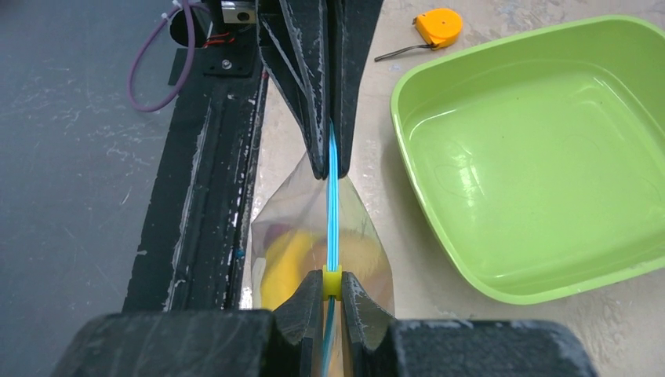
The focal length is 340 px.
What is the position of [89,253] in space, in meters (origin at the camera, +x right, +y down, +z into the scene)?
(-0.292, 0.071, 0.394)

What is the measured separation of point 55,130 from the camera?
45.3cm

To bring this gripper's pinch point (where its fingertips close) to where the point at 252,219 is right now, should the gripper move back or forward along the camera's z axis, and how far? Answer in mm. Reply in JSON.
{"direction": "forward", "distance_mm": 266}

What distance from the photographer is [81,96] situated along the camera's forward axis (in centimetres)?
47.2

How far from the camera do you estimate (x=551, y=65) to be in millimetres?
448

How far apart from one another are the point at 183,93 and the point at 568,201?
521 millimetres

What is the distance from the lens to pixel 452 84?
1.410 ft

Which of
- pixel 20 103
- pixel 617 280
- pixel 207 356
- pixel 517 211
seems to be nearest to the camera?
pixel 207 356

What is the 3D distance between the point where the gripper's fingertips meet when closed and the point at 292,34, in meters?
0.099

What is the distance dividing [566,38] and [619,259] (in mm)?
270

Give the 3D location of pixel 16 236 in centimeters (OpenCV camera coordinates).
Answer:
(-38.6, 5.3, 40.2)

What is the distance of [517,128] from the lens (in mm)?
445

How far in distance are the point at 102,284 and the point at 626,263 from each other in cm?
55.4

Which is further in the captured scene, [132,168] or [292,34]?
[132,168]

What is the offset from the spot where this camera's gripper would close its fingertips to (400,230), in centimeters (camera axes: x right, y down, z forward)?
(7.6, 0.9, 25.9)

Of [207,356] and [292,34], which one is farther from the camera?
[292,34]

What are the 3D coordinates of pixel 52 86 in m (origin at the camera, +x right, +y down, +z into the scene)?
(-0.406, -0.150, 0.478)

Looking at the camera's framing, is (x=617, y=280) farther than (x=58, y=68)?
No

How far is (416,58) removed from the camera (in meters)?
0.492

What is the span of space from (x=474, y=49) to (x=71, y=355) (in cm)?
44.5

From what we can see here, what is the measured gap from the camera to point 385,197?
42.0 cm

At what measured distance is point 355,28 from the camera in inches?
5.15

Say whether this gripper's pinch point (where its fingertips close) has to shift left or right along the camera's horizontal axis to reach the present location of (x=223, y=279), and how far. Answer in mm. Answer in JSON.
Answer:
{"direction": "left", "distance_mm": 128}

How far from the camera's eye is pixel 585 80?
0.464m

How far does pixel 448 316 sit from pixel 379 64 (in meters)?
0.347

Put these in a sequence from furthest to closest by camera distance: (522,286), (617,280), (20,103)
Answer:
(20,103) > (522,286) > (617,280)

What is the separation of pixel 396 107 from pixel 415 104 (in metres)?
0.069
